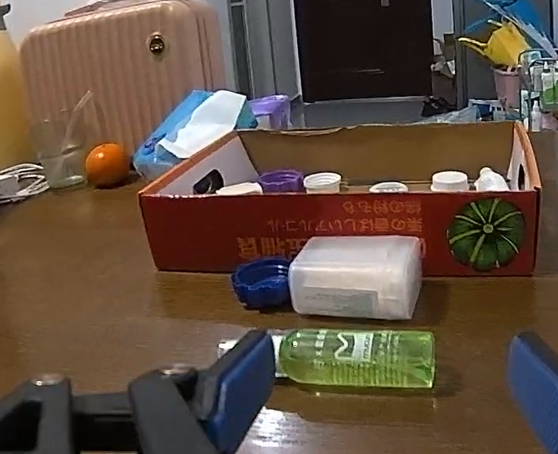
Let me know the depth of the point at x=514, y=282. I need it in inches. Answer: 16.5 in.
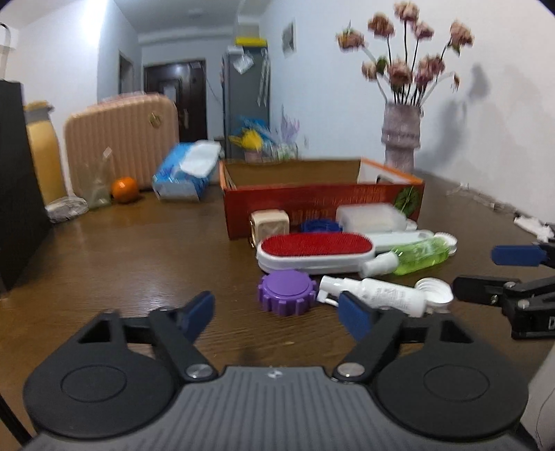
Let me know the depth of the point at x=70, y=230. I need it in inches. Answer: 15.2 in.
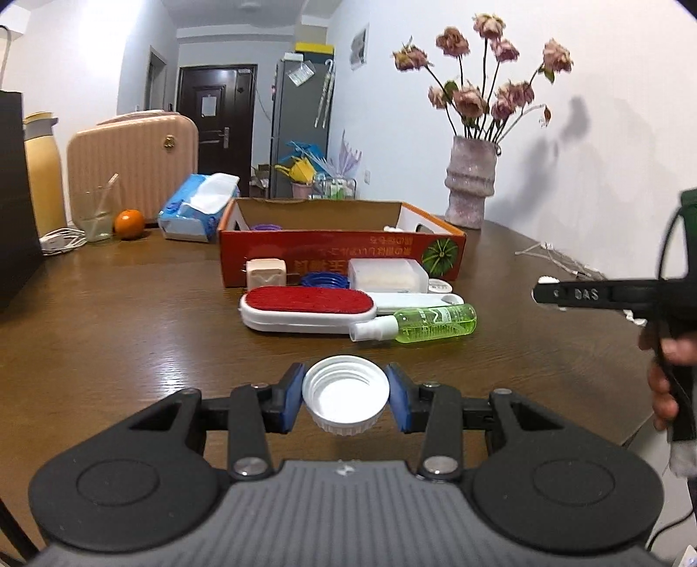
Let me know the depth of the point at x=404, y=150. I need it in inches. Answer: 63.2 in.
